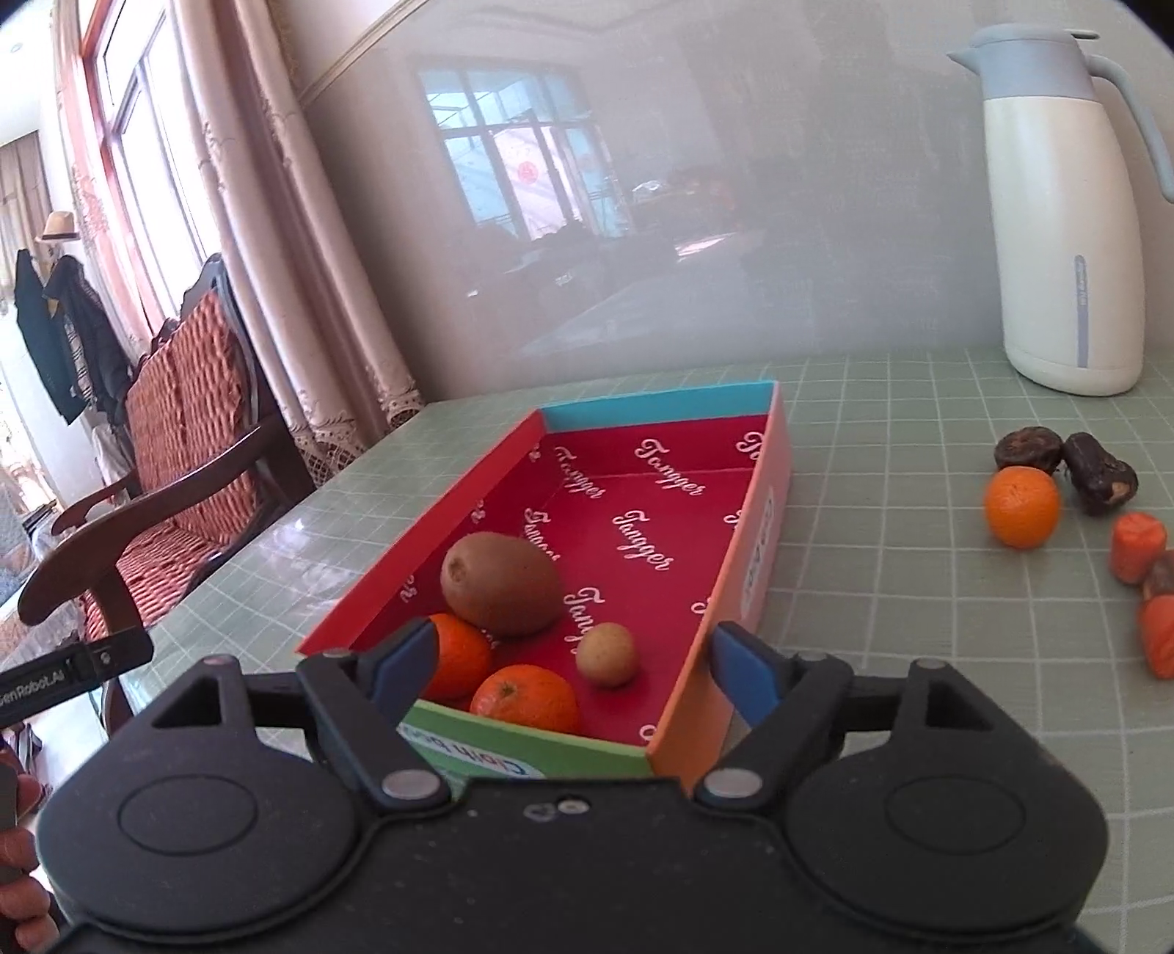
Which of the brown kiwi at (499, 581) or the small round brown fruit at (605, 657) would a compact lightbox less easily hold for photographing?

the brown kiwi

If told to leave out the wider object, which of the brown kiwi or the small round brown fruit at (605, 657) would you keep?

the small round brown fruit

